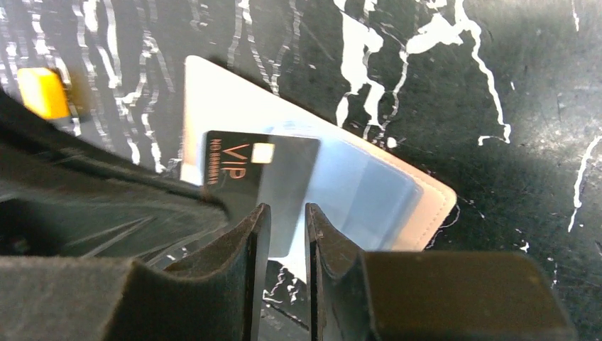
Q1. If the small yellow block at pixel (x=40, y=85) were moved to the opposite side of the gripper, would it then be to the right of the gripper from the camera's view?
A1. yes

Q2. To move the black credit card at pixel (x=258, y=170) onto the spot of the small yellow block at pixel (x=40, y=85) by the shortest path, which way does it go in the image, left or right?
A2. left

Q3. A helper must lay a rope straight from the camera to one object. Which requires the shortest rope, the small yellow block at pixel (x=40, y=85) or the black credit card at pixel (x=258, y=170)?
A3. the black credit card

Q4. Moving at the same steady speed straight from the camera, which could the gripper reach last, the black credit card at pixel (x=258, y=170) or the small yellow block at pixel (x=40, y=85)?
A4. the small yellow block

